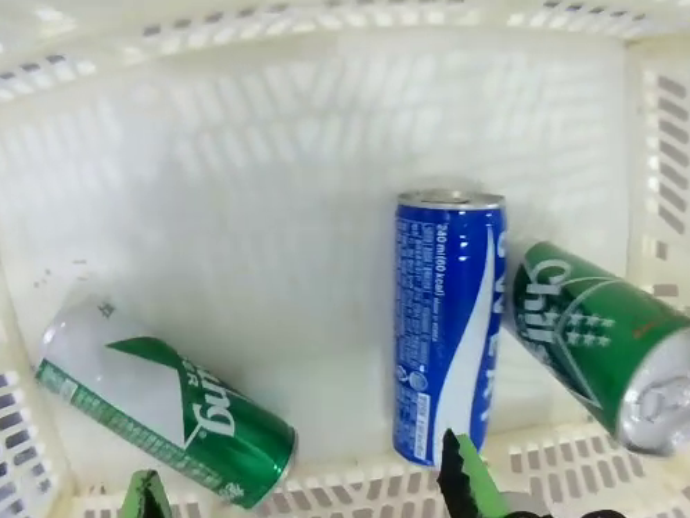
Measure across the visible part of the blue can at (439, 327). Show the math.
Actual size ≈ 4.8 cm
Edges: (395, 327), (499, 329)
Size in the image = √((499 − 395)² + (329 − 327)²) = 104 px
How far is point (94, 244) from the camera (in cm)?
24.0
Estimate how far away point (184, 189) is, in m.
0.232
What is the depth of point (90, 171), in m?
0.225
